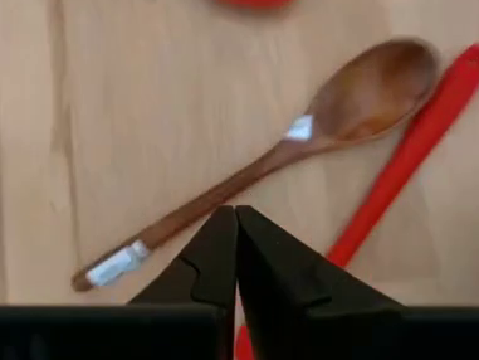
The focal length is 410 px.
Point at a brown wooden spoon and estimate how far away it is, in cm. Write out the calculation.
Pixel: (371, 97)
Edges: (79, 290), (434, 53)
Span in pixels = √((434 − 79)² + (290 − 53)²) = 427 px
Actual span ≈ 22.2 cm
Distance from the camera = focal length × actual span ÷ span in pixels = 410 × 22.2 ÷ 427 = 21.3 cm
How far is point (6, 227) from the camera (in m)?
0.241
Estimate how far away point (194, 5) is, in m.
0.242
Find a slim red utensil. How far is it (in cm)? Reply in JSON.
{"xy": [460, 82], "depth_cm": 20.2}
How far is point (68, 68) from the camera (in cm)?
24.9
